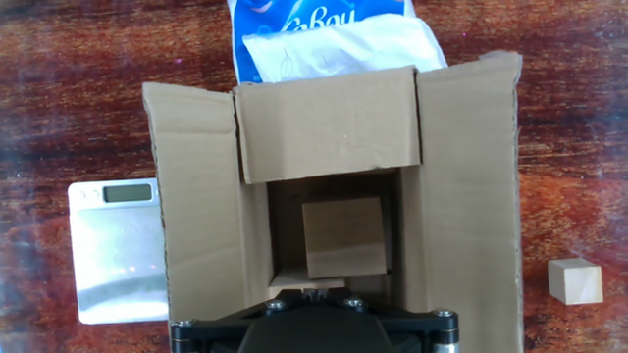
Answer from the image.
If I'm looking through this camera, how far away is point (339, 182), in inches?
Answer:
Approximately 15.1in
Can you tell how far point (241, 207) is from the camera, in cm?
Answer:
Approximately 26.0cm
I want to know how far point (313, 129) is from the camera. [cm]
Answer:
Approximately 25.7cm
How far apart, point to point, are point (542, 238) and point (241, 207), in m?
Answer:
Approximately 0.280m
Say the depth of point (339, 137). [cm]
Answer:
Approximately 25.7cm
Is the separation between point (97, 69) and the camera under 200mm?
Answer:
No
